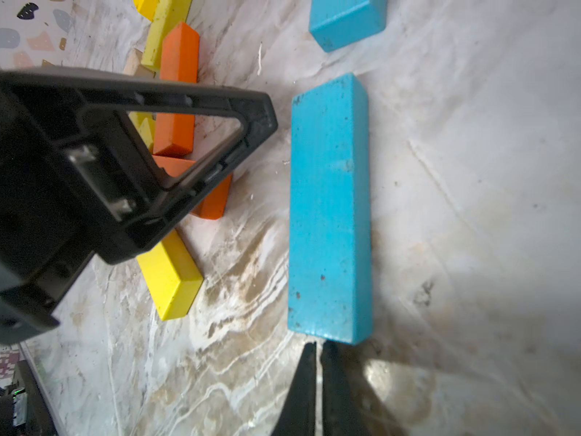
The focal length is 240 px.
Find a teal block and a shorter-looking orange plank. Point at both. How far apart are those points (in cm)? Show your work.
Teal block: at (329, 196), depth ≈ 8.8 cm
Shorter-looking orange plank: at (174, 138), depth ≈ 16.3 cm
Difference across the image ≈ 10.9 cm
Depth difference = 16.3 - 8.8 = 7.5 cm
Distance = √(difference across the image² + depth difference²) = √(10.9² + 7.5²) = 13.2 cm
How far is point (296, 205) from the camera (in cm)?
9.5
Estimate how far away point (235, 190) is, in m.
0.142
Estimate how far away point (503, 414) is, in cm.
6.7
